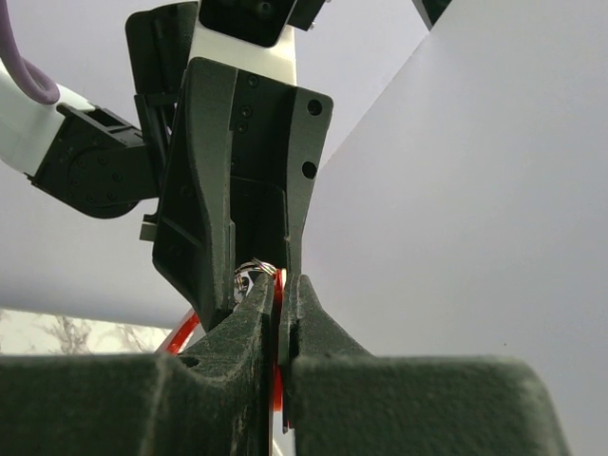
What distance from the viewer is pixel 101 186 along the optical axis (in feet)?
0.880

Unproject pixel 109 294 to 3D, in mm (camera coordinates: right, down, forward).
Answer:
(-413, 140, 868)

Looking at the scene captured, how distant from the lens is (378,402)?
3.2 centimetres

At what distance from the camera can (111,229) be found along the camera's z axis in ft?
2.569

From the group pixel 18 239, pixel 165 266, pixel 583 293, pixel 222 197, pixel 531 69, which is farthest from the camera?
pixel 531 69

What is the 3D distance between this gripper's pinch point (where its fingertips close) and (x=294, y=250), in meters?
0.027

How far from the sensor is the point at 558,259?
0.664 m

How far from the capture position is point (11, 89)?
25.2 cm

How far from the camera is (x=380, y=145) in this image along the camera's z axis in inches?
36.57

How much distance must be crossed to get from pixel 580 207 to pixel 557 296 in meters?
0.150

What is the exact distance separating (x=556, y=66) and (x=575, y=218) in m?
0.291

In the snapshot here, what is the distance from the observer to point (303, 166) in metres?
0.200

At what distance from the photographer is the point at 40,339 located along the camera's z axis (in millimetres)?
694

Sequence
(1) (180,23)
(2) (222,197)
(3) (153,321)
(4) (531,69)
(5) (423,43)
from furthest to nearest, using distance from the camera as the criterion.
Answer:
(3) (153,321) > (5) (423,43) > (4) (531,69) > (1) (180,23) > (2) (222,197)

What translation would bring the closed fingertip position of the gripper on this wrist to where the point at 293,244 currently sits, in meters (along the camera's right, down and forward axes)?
(0.002, -0.012, 0.027)

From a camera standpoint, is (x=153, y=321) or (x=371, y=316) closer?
(x=371, y=316)

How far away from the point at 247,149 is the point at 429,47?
2.812 feet

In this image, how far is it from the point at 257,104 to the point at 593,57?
0.764m

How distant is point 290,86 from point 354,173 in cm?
75.9

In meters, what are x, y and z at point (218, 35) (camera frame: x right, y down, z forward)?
(-0.042, -0.093, 0.198)

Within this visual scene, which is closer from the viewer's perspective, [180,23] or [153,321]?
[180,23]

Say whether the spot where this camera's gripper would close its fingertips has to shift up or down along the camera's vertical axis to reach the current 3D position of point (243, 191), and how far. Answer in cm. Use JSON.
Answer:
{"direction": "up", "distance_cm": 3.8}

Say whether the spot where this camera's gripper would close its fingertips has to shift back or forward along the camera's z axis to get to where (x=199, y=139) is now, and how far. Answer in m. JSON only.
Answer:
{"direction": "forward", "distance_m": 0.022}

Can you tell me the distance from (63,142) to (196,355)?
9.52 inches

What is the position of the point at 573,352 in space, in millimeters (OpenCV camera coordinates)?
(411, 191, 621)

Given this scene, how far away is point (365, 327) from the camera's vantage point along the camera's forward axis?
83.8 centimetres

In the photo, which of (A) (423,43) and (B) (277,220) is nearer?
(B) (277,220)
